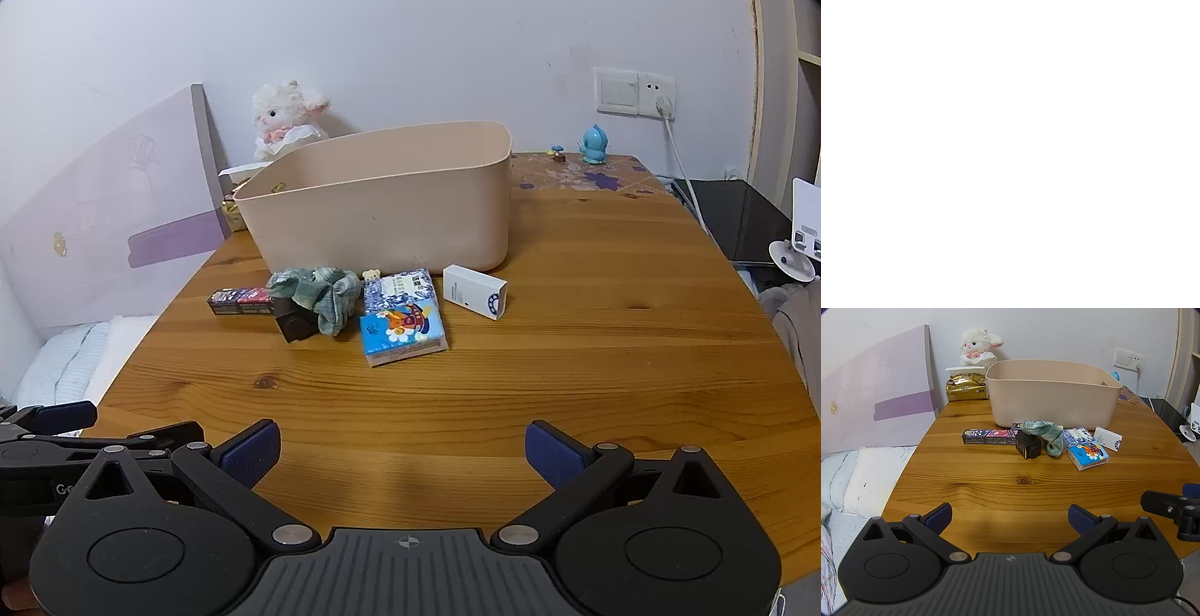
The camera is separated from the plush lamb @ (980, 347) by 50.9 centimetres.
A straight line from the blue tissue pack @ (1087, 455) to the round wooden table @ (1011, 488) would be 14.5 centimetres long.
Straight-line distance, the blue-white patterned pack @ (1078, 436) to the white box @ (1107, 439): 6.8 centimetres.
